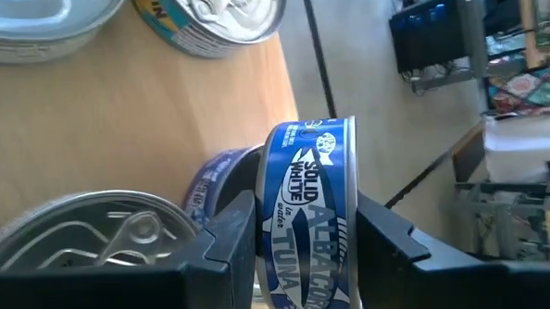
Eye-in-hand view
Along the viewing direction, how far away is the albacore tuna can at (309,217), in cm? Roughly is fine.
9 cm.
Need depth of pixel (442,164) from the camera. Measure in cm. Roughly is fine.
305 cm.
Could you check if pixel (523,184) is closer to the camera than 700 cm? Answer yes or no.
Yes.
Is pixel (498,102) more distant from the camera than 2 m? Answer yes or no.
Yes.
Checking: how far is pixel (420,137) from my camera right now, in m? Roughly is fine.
2.71 m.
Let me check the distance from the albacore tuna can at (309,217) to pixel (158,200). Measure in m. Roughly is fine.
0.07 m.
